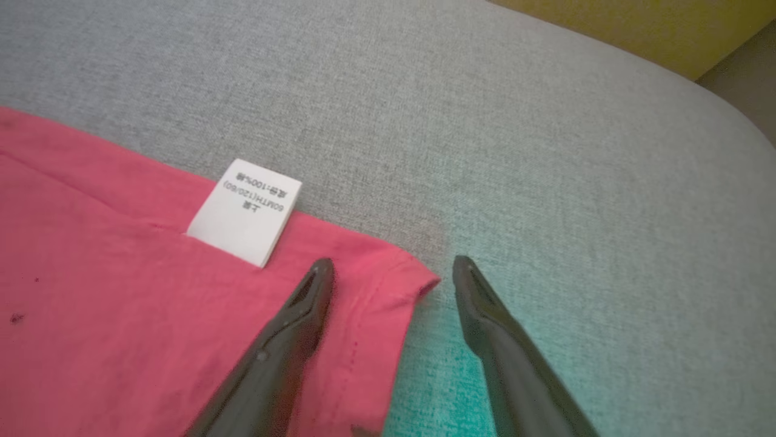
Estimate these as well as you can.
Input: Quick check: width of the white label in meters? Just the number.
Output: 0.027
Input: From this vantage point, how far off is the white label in meters? Just the number.
Output: 0.099
